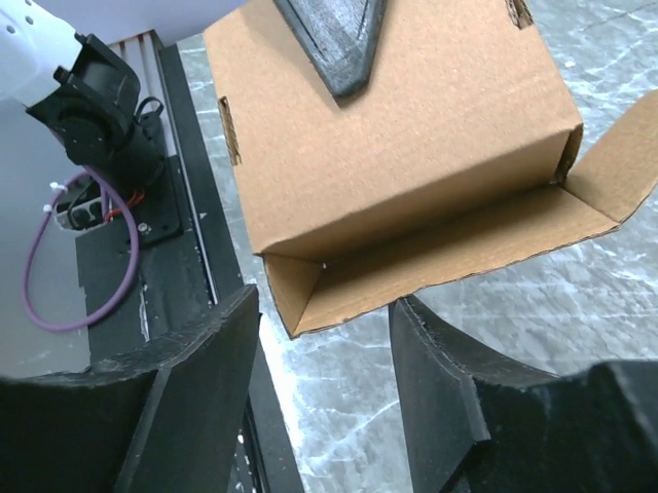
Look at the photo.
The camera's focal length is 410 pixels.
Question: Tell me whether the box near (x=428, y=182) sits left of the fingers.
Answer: No.

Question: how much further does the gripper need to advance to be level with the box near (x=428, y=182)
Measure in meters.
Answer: 0.012 m.

